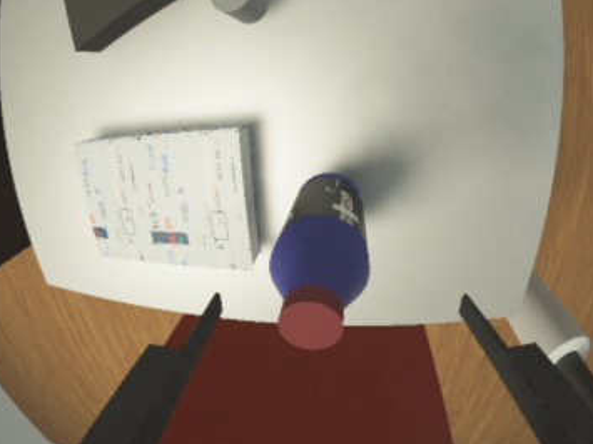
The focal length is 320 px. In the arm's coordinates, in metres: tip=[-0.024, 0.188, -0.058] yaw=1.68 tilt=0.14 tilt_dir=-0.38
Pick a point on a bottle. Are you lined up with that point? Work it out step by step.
Bottle: pixel (319, 261)
Where the gripper would land: (344, 273)
Offset right in the image ≈ -0.013 m
Offset up in the image ≈ 0.006 m
Image right, in the arm's axes = (cos(yaw), sin(yaw)) = (cos(1.68), sin(1.68)) = (-0.109, 0.994)
Image up, in the arm's axes = (-sin(yaw), cos(yaw)) = (-0.994, -0.109)
Move = offset right × image right + offset up × image up = -0.013 × (-0.109, 0.994) + 0.006 × (-0.994, -0.109) = (-0.005, -0.014) m
Target = tip + move = (-0.024, 0.188) + (-0.005, -0.014) = (-0.029, 0.174) m
Distance to move = √((-0.005)² + (-0.014)²) = 0.015 m
Lined up (within 0.02 m)? 0.015 < 0.02, so yes
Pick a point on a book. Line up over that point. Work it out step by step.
Book: pixel (174, 196)
Where the gripper would land: (344, 273)
Offset right in the image ≈ -0.146 m
Offset up in the image ≈ 0.001 m
Image right, in the arm's axes = (cos(yaw), sin(yaw)) = (cos(1.68), sin(1.68)) = (-0.109, 0.994)
Image up, in the arm's axes = (-sin(yaw), cos(yaw)) = (-0.994, -0.109)
Move = offset right × image right + offset up × image up = -0.146 × (-0.109, 0.994) + 0.001 × (-0.994, -0.109) = (0.015, -0.145) m
Target = tip + move = (-0.024, 0.188) + (0.015, -0.145) = (-0.009, 0.043) m
Distance to move = √(0.015² + (-0.145)²) = 0.146 m
Lined up before the move (within 0.02 m)? 0.146 ≥ 0.02, so no
